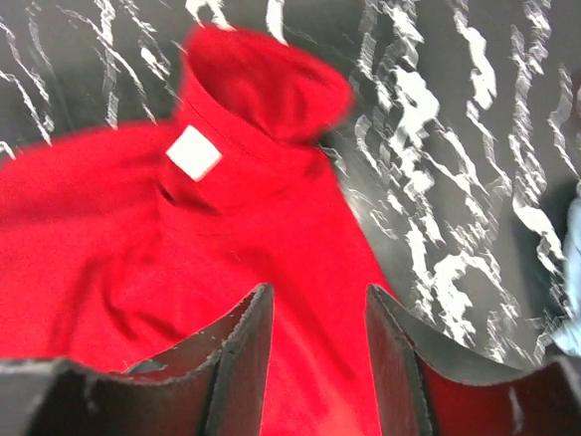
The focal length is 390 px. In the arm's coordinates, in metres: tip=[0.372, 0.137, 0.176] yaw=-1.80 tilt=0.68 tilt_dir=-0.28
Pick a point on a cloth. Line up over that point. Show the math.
Cloth: pixel (129, 248)
Where the gripper would land: (311, 230)
Offset right in the picture ≈ -0.132 m
Offset up in the picture ≈ -0.009 m
Picture right, in the arm's axes = (cos(yaw), sin(yaw)) = (cos(-1.80), sin(-1.80)) = (-0.227, -0.974)
Picture up, in the arm's axes = (-sin(yaw), cos(yaw)) = (0.974, -0.227)
Move = offset right * picture right + offset up * picture up = -0.132 * (-0.227, -0.974) + (-0.009) * (0.974, -0.227) = (0.021, 0.131) m
Target = tip + move = (0.372, 0.137) + (0.021, 0.131) = (0.393, 0.268) m
Length of the move = sqrt(0.021^2 + 0.131^2) = 0.133 m
Lined up before the move (within 0.02 m)? 0.133 >= 0.02, so no
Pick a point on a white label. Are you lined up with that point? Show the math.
White label: pixel (193, 153)
Where the gripper would land: (311, 230)
Offset right in the picture ≈ -0.078 m
Offset up in the picture ≈ 0.057 m
Picture right, in the arm's axes = (cos(yaw), sin(yaw)) = (cos(-1.80), sin(-1.80)) = (-0.227, -0.974)
Picture up, in the arm's axes = (-sin(yaw), cos(yaw)) = (0.974, -0.227)
Move = offset right * picture right + offset up * picture up = -0.078 * (-0.227, -0.974) + 0.057 * (0.974, -0.227) = (0.073, 0.063) m
Target = tip + move = (0.372, 0.137) + (0.073, 0.063) = (0.445, 0.200) m
Length of the move = sqrt(0.073^2 + 0.063^2) = 0.096 m
Lined up (within 0.02 m)? 0.096 >= 0.02, so no
